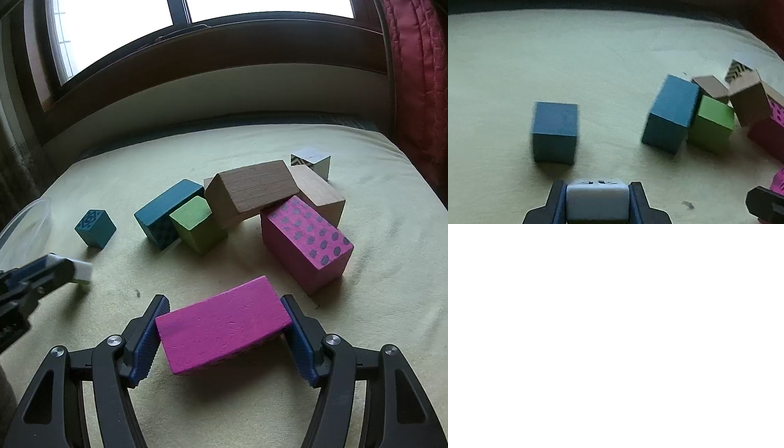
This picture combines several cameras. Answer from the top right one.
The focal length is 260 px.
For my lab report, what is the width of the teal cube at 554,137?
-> 1.1 inches.
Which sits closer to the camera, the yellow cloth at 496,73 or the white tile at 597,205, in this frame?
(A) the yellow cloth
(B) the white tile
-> (B) the white tile
